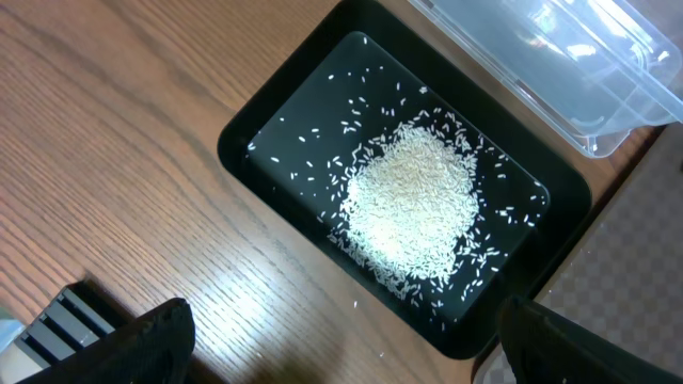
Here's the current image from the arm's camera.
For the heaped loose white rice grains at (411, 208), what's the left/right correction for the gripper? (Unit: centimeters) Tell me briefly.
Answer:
6.1 cm to the right, more or less.
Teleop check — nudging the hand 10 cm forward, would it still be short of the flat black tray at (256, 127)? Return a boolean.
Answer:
True
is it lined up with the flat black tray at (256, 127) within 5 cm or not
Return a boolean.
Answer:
False
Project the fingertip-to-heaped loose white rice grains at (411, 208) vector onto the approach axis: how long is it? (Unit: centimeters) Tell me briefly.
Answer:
I'd say 20.4 cm.
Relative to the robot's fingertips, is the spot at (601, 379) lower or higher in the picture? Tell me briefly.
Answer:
The spot at (601, 379) is lower in the picture.
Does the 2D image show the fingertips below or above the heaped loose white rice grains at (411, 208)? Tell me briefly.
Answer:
The fingertips appear below the heaped loose white rice grains at (411, 208) in the 2D image.
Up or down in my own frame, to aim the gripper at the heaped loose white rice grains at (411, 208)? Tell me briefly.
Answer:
Move down.
